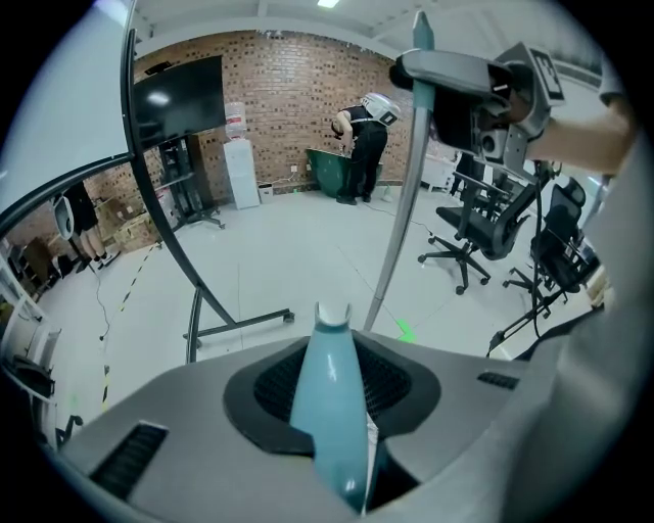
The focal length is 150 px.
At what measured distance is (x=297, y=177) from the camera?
2.13 metres

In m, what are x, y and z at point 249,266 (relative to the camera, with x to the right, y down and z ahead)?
(-0.554, 0.053, 1.023)

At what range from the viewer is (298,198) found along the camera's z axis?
202.9 centimetres

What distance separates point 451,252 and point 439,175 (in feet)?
9.77

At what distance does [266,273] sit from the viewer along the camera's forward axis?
0.98m

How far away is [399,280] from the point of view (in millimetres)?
974

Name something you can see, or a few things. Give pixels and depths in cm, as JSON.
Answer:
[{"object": "person", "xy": [366, 142], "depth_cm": 146.4}, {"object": "small green scrap", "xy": [405, 330], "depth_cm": 71.1}]

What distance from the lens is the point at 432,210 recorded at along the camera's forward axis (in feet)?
6.63

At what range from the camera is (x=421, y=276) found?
3.302 feet

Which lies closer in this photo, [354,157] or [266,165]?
[354,157]

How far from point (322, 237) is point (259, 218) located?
0.80 m

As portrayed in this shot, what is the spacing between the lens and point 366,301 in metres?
0.84

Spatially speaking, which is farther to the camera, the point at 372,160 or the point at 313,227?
the point at 372,160

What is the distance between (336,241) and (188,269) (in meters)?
1.06

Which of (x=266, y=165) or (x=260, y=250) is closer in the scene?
(x=260, y=250)

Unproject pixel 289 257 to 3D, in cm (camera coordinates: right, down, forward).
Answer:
(-27.9, -0.6, 110.7)

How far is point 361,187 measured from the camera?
6.594 ft

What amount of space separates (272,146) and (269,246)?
4.997 ft
